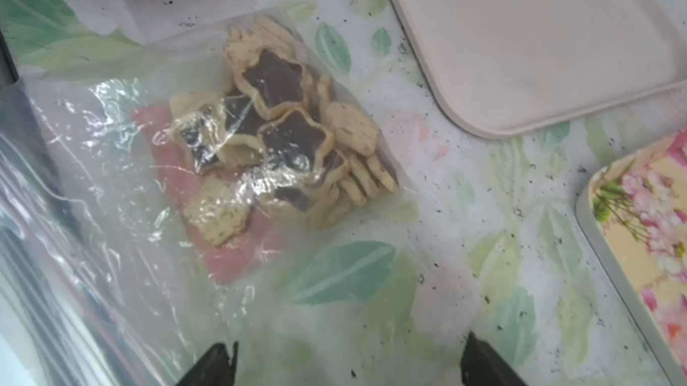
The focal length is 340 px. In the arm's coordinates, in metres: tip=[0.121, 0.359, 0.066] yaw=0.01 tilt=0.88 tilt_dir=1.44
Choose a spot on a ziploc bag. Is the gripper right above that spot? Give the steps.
Ziploc bag: pixel (68, 201)
Spot straight below the gripper: (328, 342)
Error right in the image ≈ -0.115 m
Error up in the image ≈ 0.051 m
Image right, in the arm's axes = (cos(yaw), sin(yaw)) = (cos(0.01), sin(0.01)) = (1.000, 0.010)
Image up, in the arm's axes = (-sin(yaw), cos(yaw)) = (-0.010, 1.000)
Move = error right · image right + error up · image up = -0.115 · (1.000, 0.010) + 0.051 · (-0.010, 1.000) = (-0.116, 0.050) m
Target = tip + move = (0.121, 0.359) + (-0.116, 0.050) = (0.005, 0.409) m
Length of the move = √((-0.116)² + 0.050²) = 0.126 m
Lined up (within 0.02 m)? 0.126 ≥ 0.02, so no
